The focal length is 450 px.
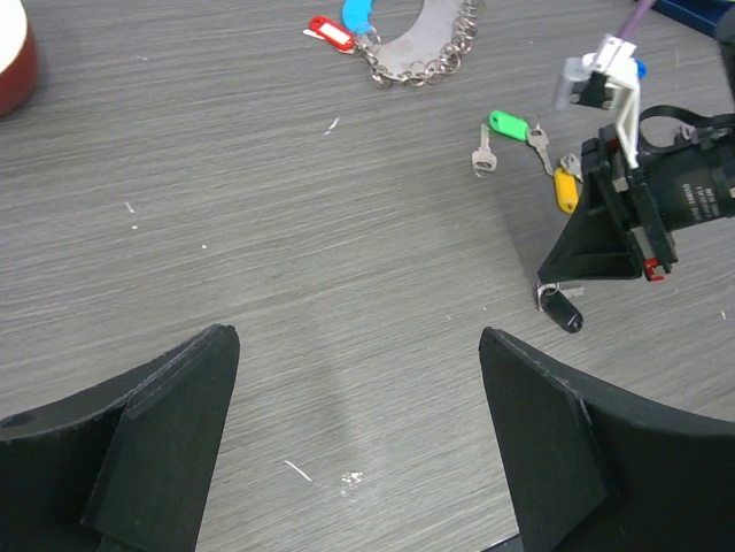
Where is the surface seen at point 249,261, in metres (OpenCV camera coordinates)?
(-0.096, -0.013, 0.363)

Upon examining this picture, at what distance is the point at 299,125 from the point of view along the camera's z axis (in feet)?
1.333

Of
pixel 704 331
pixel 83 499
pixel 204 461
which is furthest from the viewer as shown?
pixel 704 331

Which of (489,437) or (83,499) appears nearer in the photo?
(83,499)

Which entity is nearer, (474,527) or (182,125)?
(474,527)

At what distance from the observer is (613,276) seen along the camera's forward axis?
0.349m

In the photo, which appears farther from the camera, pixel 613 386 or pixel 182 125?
pixel 182 125

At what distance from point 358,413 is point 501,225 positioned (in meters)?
0.212

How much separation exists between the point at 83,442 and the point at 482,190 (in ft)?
1.319

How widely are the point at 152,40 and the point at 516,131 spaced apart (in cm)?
35.1

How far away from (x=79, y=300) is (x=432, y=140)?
0.326 m

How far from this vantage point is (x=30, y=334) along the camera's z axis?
319mm

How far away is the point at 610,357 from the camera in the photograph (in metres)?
0.400

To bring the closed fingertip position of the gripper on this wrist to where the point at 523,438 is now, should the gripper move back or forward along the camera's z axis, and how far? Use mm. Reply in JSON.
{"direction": "back", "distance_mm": 39}

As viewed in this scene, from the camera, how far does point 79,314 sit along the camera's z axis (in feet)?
1.078

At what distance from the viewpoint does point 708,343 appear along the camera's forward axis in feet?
1.391

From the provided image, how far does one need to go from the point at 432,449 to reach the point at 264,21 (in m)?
0.417

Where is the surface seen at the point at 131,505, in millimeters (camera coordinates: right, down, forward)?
(-43, 41, 80)

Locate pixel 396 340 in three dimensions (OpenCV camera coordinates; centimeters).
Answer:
(2.3, 5.1, 36.8)

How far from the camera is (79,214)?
34.8 centimetres

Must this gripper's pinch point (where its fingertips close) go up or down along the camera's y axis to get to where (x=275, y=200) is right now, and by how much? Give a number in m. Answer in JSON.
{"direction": "up", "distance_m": 0.084}

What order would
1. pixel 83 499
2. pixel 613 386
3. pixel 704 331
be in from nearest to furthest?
pixel 83 499 < pixel 613 386 < pixel 704 331

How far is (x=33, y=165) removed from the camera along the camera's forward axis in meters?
0.352

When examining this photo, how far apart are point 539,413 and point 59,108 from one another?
43.3 centimetres

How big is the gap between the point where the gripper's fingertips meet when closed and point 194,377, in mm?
56

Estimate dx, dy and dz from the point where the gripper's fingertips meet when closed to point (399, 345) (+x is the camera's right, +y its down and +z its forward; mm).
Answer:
(28, 36, 218)

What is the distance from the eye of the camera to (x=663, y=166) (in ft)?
0.946
